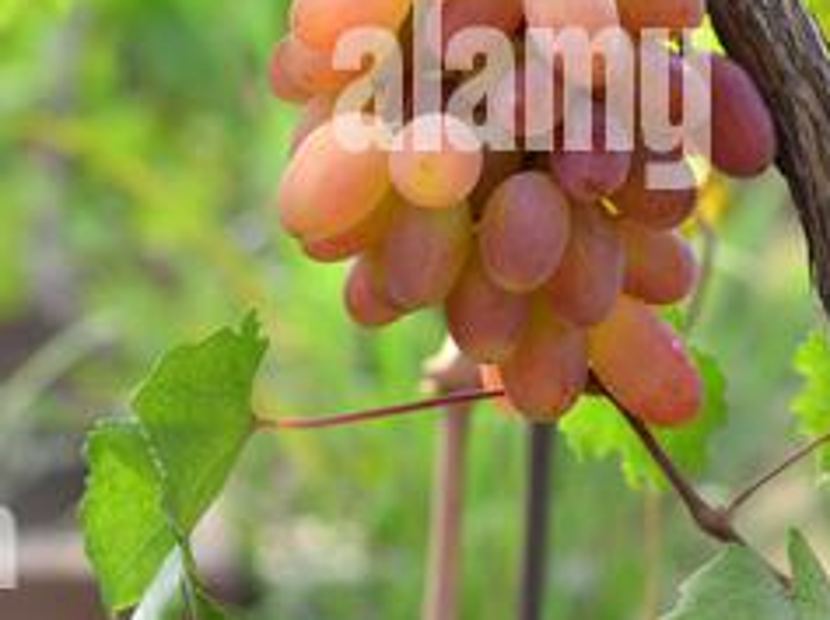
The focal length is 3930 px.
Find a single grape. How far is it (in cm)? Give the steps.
Position in the image: (646, 366)
Endpoints: (611, 313), (684, 422)
Span in pixels = √((684 − 611)² + (422 − 313)²) = 131 px
Real span ≈ 3.1 cm
Depth = focal length × real span / span in pixels = 3930 × 3.1 / 131 = 93.0 cm
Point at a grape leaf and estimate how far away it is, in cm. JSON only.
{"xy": [166, 492], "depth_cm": 94.0}
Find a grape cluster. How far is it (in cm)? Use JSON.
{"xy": [523, 190], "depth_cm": 88.0}
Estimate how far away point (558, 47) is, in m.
0.866
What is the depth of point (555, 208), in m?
0.880
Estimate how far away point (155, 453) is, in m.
0.942
